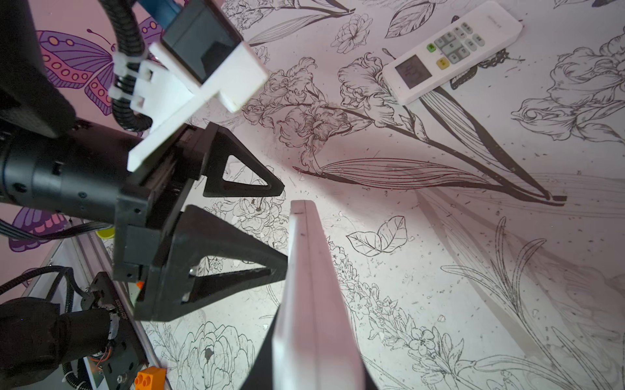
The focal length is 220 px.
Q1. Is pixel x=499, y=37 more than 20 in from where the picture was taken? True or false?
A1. false

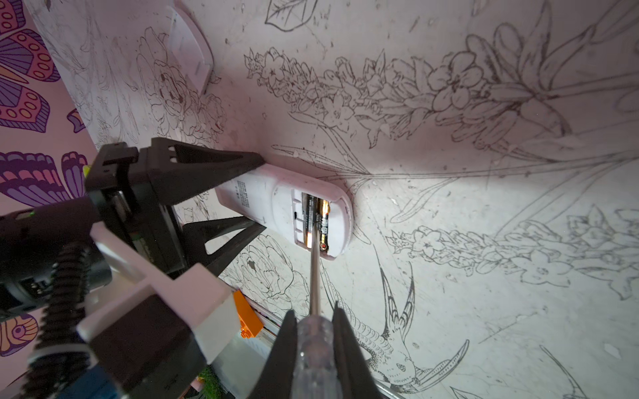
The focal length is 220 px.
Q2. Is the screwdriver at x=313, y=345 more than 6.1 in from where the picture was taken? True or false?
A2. false

